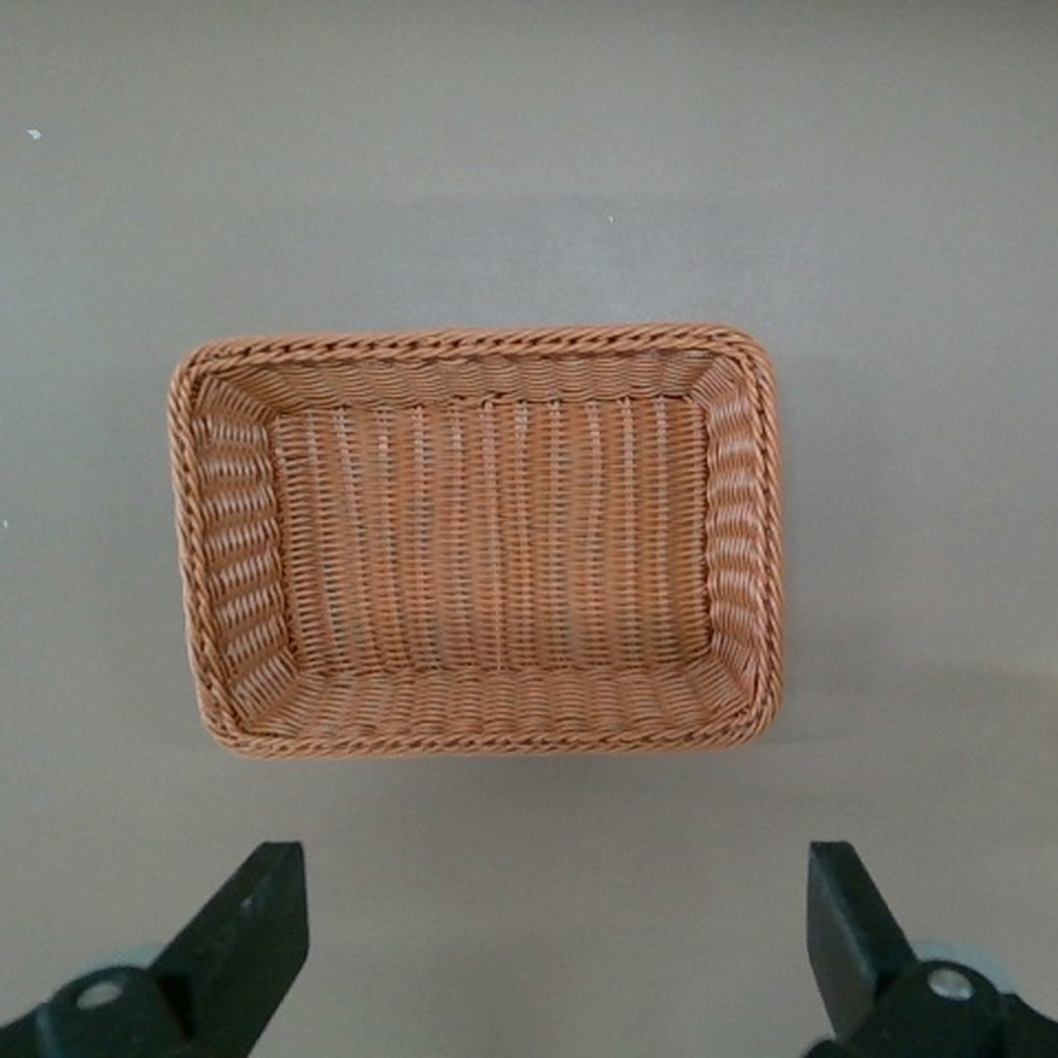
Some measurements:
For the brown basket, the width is 242 mm.
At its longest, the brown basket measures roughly 341 mm.
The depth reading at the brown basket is 551 mm.
